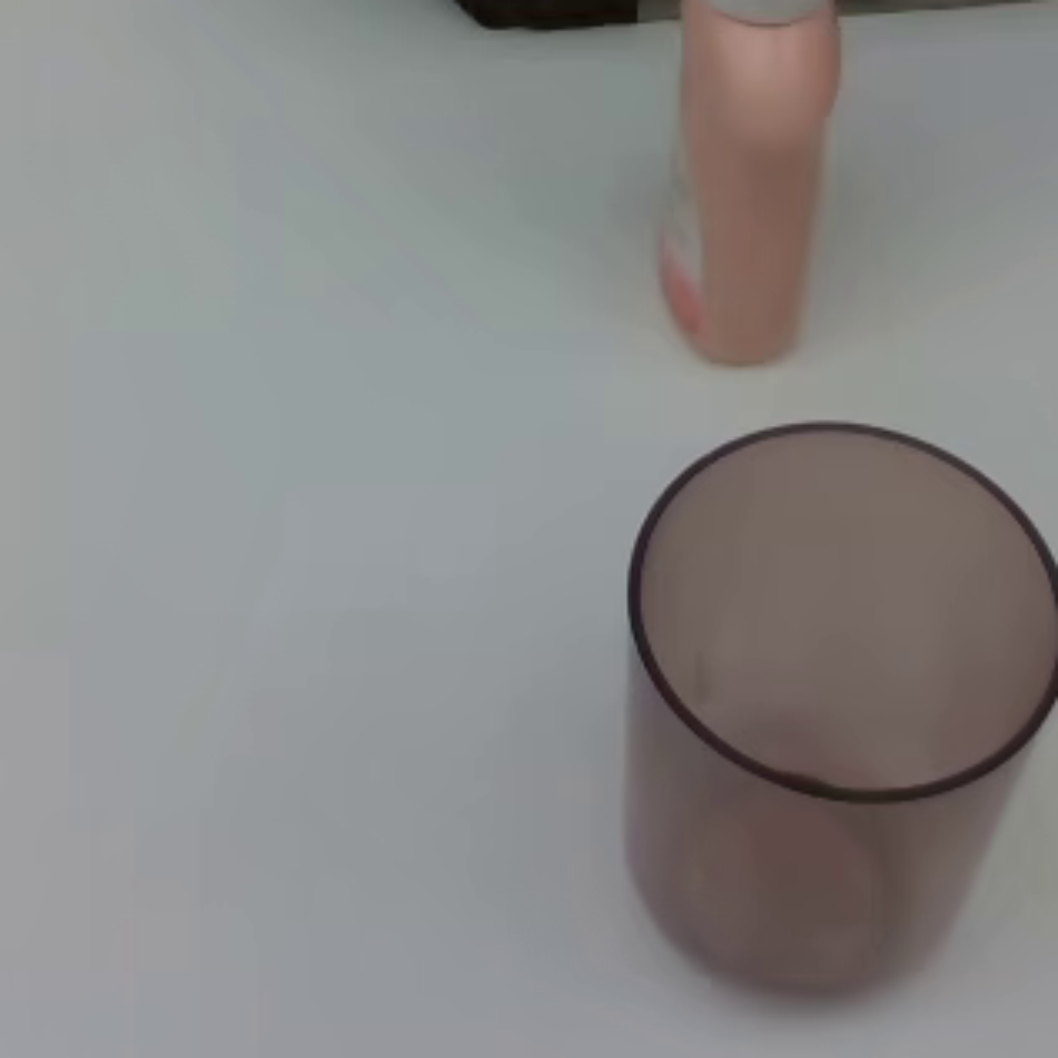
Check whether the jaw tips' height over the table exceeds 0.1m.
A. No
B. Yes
B
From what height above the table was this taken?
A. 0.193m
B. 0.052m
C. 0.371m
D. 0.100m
C
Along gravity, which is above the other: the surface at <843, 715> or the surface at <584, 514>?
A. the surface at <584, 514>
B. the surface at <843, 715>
B
